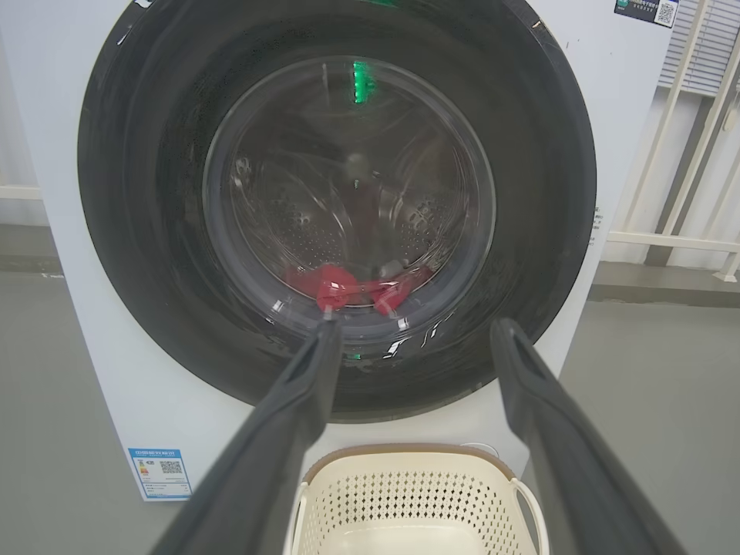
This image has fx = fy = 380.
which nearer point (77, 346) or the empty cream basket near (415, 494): empty cream basket near (415, 494)
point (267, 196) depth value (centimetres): 46.8
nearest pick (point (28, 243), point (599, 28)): point (599, 28)
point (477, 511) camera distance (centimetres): 54.8
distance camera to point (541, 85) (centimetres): 32.4
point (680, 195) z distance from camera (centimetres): 145.0
